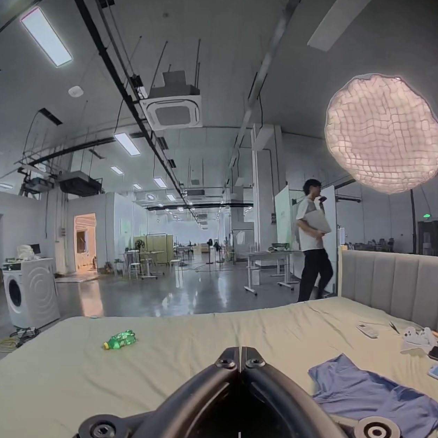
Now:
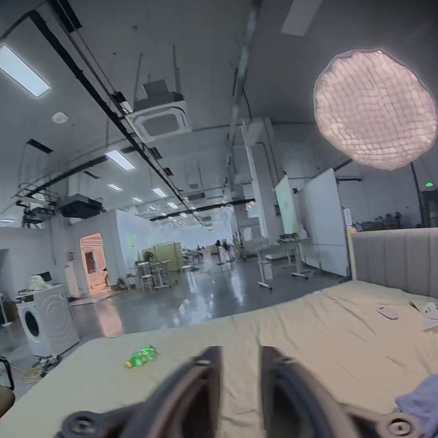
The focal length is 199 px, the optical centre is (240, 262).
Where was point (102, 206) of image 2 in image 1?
[101, 187]
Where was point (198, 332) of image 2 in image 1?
[179, 324]
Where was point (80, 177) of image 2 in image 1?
[84, 154]
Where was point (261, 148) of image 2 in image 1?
[266, 155]
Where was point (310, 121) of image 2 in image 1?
[319, 136]
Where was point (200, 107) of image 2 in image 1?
[214, 104]
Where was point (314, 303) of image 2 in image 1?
[297, 313]
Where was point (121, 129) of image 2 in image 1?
[133, 113]
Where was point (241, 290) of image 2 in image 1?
[226, 292]
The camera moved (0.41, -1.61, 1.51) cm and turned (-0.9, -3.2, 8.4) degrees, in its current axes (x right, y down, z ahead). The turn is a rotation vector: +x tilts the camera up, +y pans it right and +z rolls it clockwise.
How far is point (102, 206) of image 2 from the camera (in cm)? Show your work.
In image 1: (101, 187)
Lens distortion: too large to triangulate
Depth ≈ 637.8 cm
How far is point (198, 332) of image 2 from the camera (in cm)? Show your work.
In image 1: (179, 324)
Lens distortion: too large to triangulate
Depth ≈ 105.2 cm
